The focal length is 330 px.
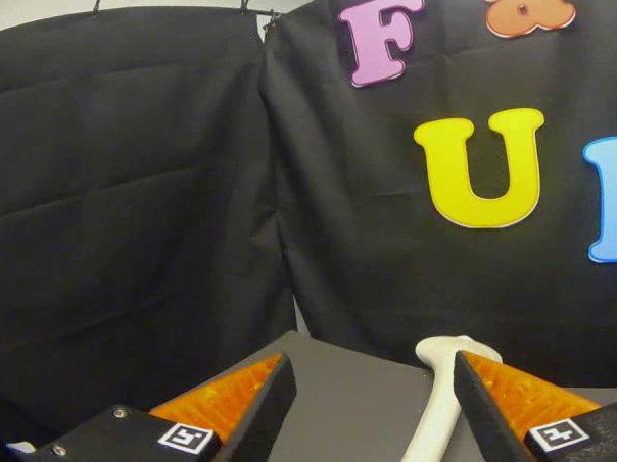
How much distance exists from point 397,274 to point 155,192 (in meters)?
0.730

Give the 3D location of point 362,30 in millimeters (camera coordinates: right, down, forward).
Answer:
(125, -661, 788)

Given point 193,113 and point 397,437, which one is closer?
point 397,437

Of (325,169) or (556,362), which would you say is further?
(325,169)

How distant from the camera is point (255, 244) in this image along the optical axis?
1.057m

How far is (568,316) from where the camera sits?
0.594 m

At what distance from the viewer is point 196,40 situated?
891 millimetres

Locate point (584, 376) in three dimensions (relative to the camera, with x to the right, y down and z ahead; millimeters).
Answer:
(681, 459, 561)

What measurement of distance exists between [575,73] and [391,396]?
2.640 ft

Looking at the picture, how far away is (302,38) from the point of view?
91.0 centimetres

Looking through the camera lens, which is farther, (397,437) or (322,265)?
(322,265)

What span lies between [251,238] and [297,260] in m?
0.171

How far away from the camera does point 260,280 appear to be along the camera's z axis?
1.060 metres

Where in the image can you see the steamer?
(436, 417)

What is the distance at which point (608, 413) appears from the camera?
0.174 ft

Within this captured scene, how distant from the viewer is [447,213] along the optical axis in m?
0.781

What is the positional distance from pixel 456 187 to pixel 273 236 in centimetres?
59.8

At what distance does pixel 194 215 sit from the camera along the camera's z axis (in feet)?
3.101
